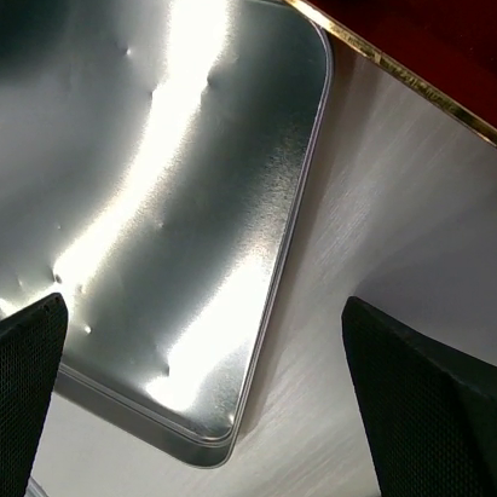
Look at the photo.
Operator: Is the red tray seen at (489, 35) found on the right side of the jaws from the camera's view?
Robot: Yep
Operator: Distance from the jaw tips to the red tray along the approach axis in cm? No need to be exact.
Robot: Approx. 2cm
